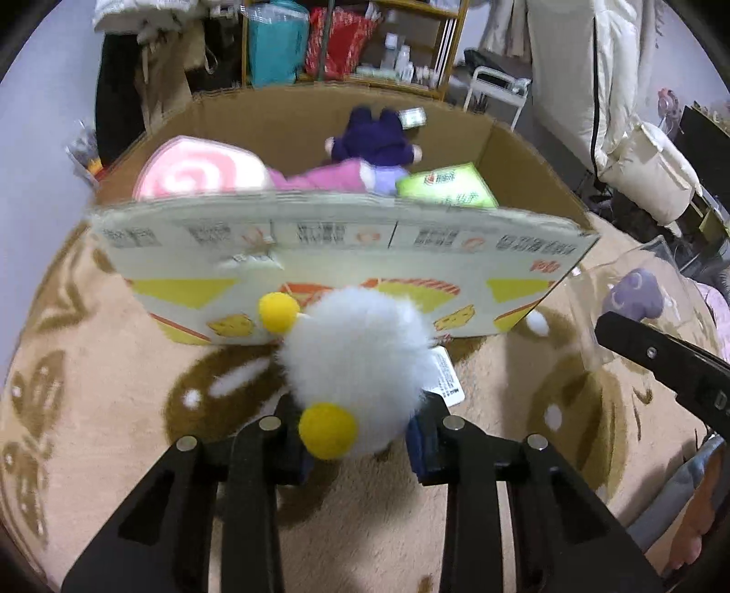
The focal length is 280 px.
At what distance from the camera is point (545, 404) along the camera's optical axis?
167 mm

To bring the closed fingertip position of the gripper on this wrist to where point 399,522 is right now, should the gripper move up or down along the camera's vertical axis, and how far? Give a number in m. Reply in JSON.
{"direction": "down", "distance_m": 0.089}

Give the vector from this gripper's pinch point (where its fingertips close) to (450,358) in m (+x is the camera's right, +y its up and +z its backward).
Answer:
(0.060, -0.006, -0.050)

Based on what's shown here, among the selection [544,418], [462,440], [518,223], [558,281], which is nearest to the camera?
[462,440]

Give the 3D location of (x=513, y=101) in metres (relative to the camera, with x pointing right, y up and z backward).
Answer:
(0.465, 0.603, -0.610)

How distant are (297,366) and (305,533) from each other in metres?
0.11

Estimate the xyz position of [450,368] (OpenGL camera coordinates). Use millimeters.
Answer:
(59, -47, -176)

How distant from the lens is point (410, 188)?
0.496ft

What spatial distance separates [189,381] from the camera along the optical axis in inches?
5.65

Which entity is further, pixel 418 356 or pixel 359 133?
pixel 359 133

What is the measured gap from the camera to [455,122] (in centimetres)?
18.6

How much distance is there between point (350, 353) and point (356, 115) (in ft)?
0.55

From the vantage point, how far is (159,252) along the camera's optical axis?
0.08m

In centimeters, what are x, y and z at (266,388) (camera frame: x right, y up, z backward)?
(-5.5, -5.3, -15.1)

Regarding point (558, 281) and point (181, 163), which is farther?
point (558, 281)

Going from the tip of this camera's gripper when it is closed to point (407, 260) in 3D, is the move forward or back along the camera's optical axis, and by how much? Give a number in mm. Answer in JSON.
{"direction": "back", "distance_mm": 24}

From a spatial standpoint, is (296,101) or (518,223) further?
(296,101)

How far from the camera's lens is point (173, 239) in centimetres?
8.0

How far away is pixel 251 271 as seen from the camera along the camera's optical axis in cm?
10.0

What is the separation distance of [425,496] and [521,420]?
86mm

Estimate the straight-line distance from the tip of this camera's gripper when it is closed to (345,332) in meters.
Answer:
0.05

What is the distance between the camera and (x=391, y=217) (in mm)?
87

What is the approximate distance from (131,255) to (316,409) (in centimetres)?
8.9

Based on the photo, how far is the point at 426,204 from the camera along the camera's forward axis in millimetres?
83

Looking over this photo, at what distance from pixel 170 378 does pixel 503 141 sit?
11.60 inches

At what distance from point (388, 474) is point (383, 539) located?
4.1 cm

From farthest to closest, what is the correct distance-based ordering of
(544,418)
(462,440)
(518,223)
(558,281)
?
(544,418), (558,281), (518,223), (462,440)
